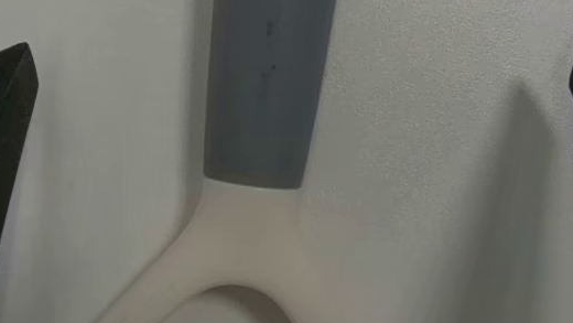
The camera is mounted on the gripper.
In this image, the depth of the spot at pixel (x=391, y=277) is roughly 14 centimetres.
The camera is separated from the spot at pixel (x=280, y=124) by 13 centimetres.
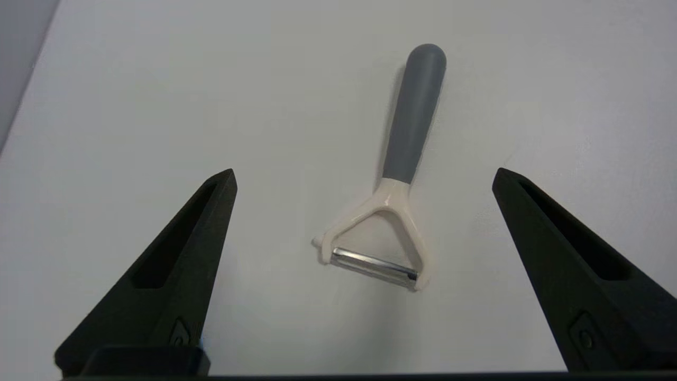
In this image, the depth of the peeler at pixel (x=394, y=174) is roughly 20 centimetres.
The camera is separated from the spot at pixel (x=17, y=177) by 27 centimetres.
